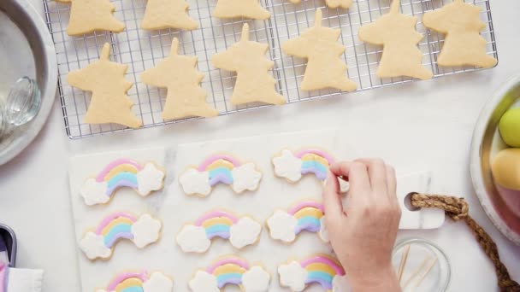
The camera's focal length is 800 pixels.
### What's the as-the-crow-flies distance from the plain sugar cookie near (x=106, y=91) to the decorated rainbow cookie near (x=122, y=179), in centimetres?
Best guess: 9.7 cm.

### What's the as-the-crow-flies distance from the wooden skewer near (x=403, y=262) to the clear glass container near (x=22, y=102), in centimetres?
Best guess: 44.6 cm.

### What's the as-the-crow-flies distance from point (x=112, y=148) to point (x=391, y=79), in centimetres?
Best guess: 31.7 cm.

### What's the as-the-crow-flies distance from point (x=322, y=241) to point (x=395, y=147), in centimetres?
Best guess: 13.3 cm.

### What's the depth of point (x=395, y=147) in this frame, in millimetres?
The camera is 890 mm from point (x=395, y=147).

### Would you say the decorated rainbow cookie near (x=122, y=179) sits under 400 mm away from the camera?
No.

